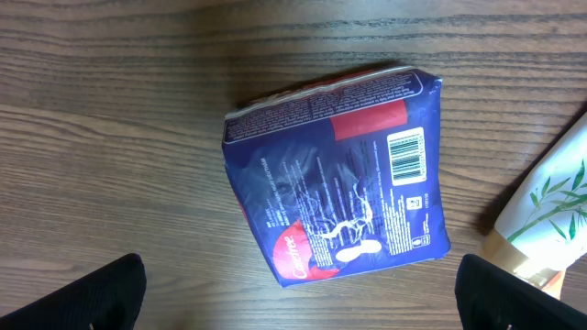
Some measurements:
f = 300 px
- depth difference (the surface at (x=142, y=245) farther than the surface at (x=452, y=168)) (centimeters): 4.7
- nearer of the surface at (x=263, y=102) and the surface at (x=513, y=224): surface at (x=263, y=102)
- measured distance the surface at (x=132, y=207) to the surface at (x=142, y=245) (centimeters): 4.4
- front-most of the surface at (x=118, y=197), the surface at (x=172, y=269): surface at (x=118, y=197)
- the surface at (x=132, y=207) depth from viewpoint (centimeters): 25.2
